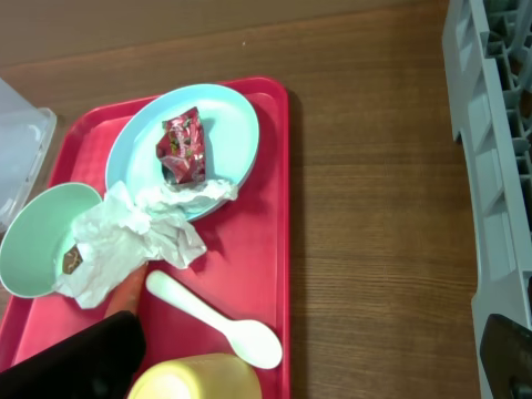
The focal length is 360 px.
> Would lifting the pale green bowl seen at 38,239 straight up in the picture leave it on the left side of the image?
Yes
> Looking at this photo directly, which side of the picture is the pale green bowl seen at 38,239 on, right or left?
Left
